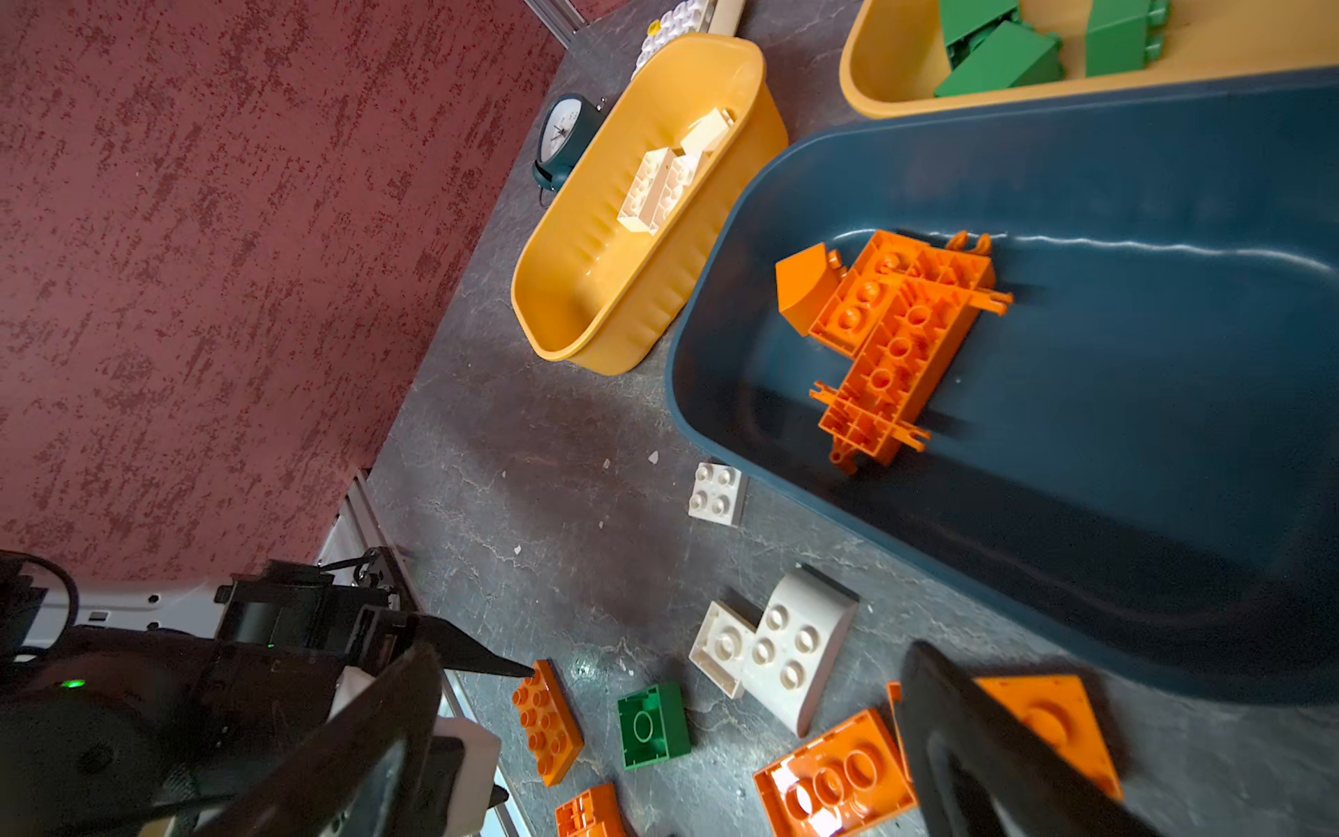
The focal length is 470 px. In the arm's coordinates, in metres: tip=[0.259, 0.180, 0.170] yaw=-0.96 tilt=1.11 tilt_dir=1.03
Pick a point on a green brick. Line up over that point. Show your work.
Green brick: at (653, 722)
Going straight down, the gripper lands at: (894, 682)
Offset right in the image ≈ -0.121 m
Offset up in the image ≈ -0.019 m
Image right, in the arm's axes = (cos(yaw), sin(yaw)) = (cos(-0.96), sin(-0.96)) = (0.574, -0.819)
Image up, in the arm's axes = (-sin(yaw), cos(yaw)) = (0.819, 0.574)
Move = offset right × image right + offset up × image up = -0.121 × (0.574, -0.819) + (-0.019) × (0.819, 0.574) = (-0.085, 0.088) m
Target = tip + move = (0.259, 0.180) + (-0.085, 0.088) = (0.174, 0.268) m
Distance to move = √((-0.085)² + 0.088²) = 0.122 m
Lined up before moving (within 0.02 m)? 0.122 ≥ 0.02, so no
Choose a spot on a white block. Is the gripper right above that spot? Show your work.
White block: at (806, 617)
Going straight down, the gripper lands at: (894, 682)
Offset right in the image ≈ -0.029 m
Offset up in the image ≈ 0.024 m
Image right, in the arm's axes = (cos(yaw), sin(yaw)) = (cos(-0.96), sin(-0.96)) = (0.574, -0.819)
Image up, in the arm's axes = (-sin(yaw), cos(yaw)) = (0.819, 0.574)
Move = offset right × image right + offset up × image up = -0.029 × (0.574, -0.819) + 0.024 × (0.819, 0.574) = (0.003, 0.038) m
Target = tip + move = (0.259, 0.180) + (0.003, 0.038) = (0.262, 0.218) m
Distance to move = √(0.003² + 0.038²) = 0.038 m
Lined up (within 0.02 m)? 0.038 ≥ 0.02, so no
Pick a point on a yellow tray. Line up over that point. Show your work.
Yellow tray: at (574, 306)
Going straight down, the gripper lands at: (894, 682)
Offset right in the image ≈ -0.219 m
Offset up in the image ≈ 0.290 m
Image right, in the arm's axes = (cos(yaw), sin(yaw)) = (cos(-0.96), sin(-0.96)) = (0.574, -0.819)
Image up, in the arm's axes = (-sin(yaw), cos(yaw)) = (0.819, 0.574)
Move = offset right × image right + offset up × image up = -0.219 × (0.574, -0.819) + 0.290 × (0.819, 0.574) = (0.112, 0.346) m
Target = tip + move = (0.259, 0.180) + (0.112, 0.346) = (0.371, 0.526) m
Distance to move = √(0.112² + 0.346²) = 0.364 m
Lined up before moving (within 0.02 m)? 0.364 ≥ 0.02, so no
